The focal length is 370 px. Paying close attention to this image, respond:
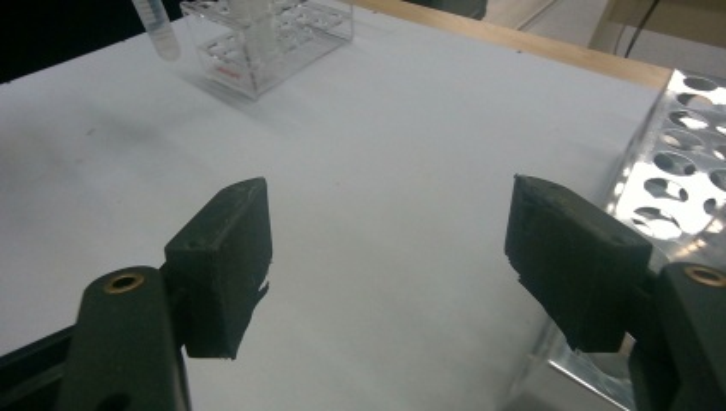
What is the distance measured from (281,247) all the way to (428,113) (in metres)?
0.185

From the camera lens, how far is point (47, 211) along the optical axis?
26.5 centimetres

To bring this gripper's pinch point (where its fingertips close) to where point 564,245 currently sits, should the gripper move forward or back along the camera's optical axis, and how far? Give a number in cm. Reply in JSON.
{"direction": "back", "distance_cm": 3.3}

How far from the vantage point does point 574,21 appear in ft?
6.784

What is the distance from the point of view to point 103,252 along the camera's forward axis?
0.791ft

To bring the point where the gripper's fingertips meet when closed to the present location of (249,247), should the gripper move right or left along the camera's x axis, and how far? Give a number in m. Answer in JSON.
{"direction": "left", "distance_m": 0.034}

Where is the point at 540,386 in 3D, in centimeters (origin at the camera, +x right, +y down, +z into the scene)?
(6.4, 6.5, 13.3)

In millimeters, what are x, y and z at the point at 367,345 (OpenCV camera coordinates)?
(3, 75, 199)

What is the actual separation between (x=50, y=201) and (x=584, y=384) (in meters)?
0.343

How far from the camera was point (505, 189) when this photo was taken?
0.275 metres

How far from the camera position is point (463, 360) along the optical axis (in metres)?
0.193

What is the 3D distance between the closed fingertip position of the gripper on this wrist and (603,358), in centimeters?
8.5

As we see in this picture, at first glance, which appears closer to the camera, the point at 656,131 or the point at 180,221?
the point at 656,131

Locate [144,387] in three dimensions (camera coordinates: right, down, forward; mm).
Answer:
(-28, 23, 47)

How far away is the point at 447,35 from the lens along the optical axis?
0.447 meters

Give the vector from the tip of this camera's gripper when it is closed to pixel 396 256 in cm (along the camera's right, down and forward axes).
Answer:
(1.3, 2.6, 12.5)

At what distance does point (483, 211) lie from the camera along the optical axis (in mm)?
261

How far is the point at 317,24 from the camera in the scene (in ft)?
1.328

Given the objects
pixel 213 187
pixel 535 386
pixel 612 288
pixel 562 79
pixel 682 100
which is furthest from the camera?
pixel 562 79

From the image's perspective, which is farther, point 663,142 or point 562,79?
point 562,79

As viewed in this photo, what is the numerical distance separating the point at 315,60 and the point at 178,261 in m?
0.379

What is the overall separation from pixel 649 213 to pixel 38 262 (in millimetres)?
343

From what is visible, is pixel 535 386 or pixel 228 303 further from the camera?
pixel 535 386

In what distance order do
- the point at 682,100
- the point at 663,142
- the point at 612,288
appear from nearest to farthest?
1. the point at 612,288
2. the point at 663,142
3. the point at 682,100

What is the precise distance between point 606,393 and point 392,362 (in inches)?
3.98

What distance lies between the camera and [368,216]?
0.259 meters

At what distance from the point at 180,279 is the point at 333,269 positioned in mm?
165
